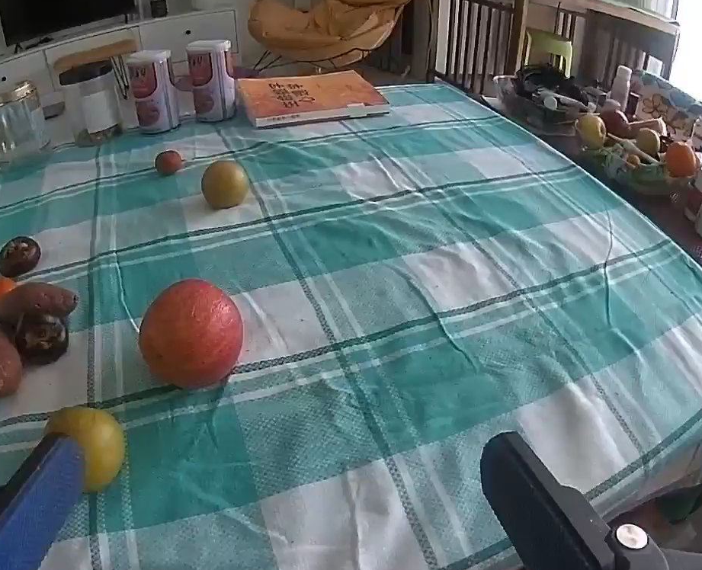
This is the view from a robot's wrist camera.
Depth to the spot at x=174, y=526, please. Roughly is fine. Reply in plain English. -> The range from the camera to the spot at x=174, y=526 is 222 mm.
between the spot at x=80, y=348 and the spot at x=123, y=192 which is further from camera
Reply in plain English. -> Looking at the spot at x=80, y=348 and the spot at x=123, y=192, the one further back is the spot at x=123, y=192.
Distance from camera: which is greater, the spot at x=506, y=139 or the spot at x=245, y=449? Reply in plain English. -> When the spot at x=506, y=139 and the spot at x=245, y=449 are compared by camera distance, the farther is the spot at x=506, y=139.
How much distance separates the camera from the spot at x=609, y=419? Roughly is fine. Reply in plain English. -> Looking through the camera, the spot at x=609, y=419 is about 291 mm away.
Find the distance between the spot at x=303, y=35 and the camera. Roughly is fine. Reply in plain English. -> Seen from the camera, the spot at x=303, y=35 lies at a depth of 1906 mm.
